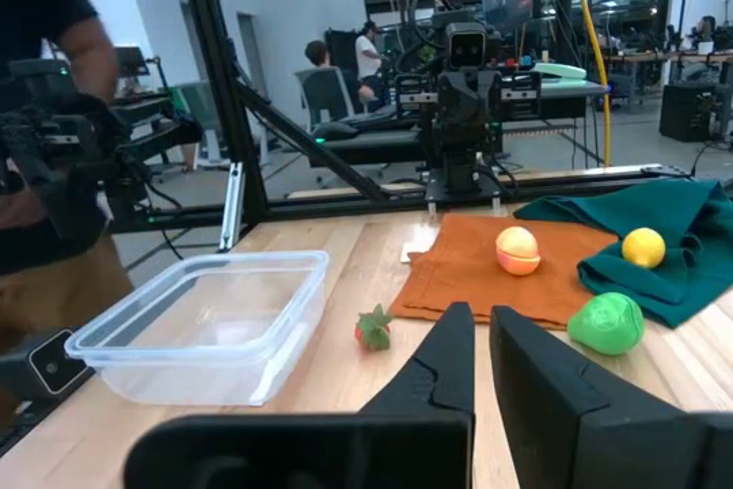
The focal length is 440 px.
Operator: If this photo were mirrored left-to-right, would the strawberry at (x=372, y=326) appear on the left or right of the yellow fruit at (x=644, y=249)?
Robot: right
Operator: To shift the view from the strawberry at (x=372, y=326) toward the yellow fruit at (x=644, y=249), should the camera pan right or left?
Robot: right
